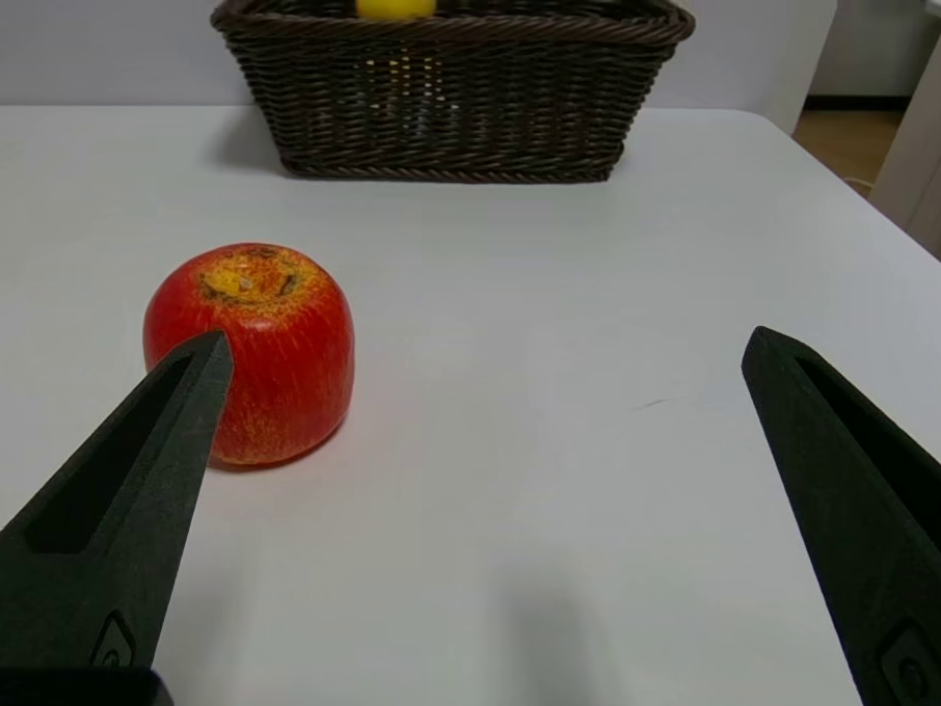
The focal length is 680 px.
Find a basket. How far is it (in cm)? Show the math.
Location: (453, 94)
Edges: (249, 92), (650, 92)
Span in the image = 650 − 249 = 401 px
Actual span ≈ 26.4 cm
Depth = focal length × actual span ÷ span in the image = 680 × 26.4 ÷ 401 = 44.8 cm
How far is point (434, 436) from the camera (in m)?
0.29
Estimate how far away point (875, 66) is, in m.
2.95
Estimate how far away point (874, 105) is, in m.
3.05
